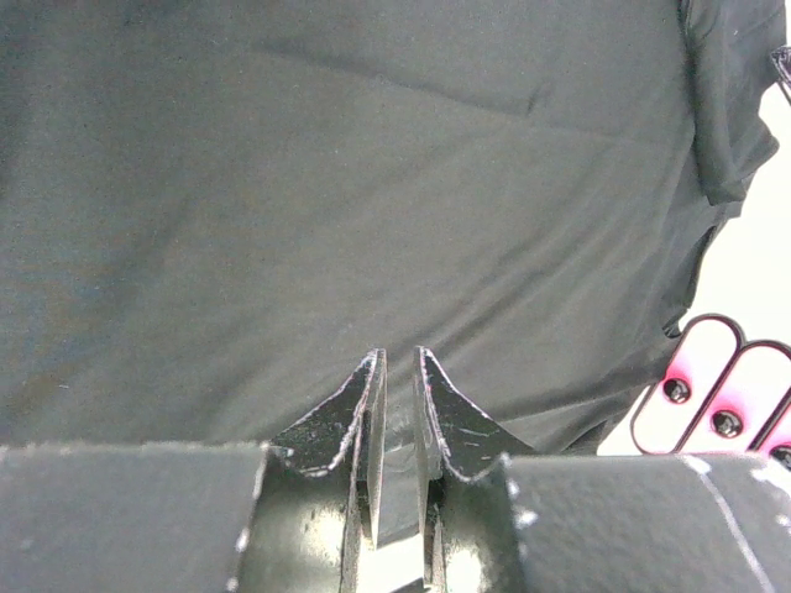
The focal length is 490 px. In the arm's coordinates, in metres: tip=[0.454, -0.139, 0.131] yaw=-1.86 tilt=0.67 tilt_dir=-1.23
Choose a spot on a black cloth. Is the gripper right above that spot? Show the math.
Black cloth: at (260, 192)
Where the gripper would land: (270, 238)
Gap right in the picture ≈ -0.002 m
Gap up in the picture ≈ 0.024 m
Picture right, in the arm's axes = (cos(yaw), sin(yaw)) = (cos(-1.86), sin(-1.86)) = (-0.285, -0.958)
Picture up, in the arm's axes = (-sin(yaw), cos(yaw)) = (0.958, -0.285)
Move = gap right × picture right + gap up × picture up = -0.002 × (-0.285, -0.958) + 0.024 × (0.958, -0.285) = (0.024, -0.005) m
Goal = tip + move = (0.454, -0.139) + (0.024, -0.005) = (0.478, -0.144) m
Length of the move = √(0.024² + (-0.005)²) = 0.025 m
Lined up (within 0.02 m)? 0.025 ≥ 0.02, so no
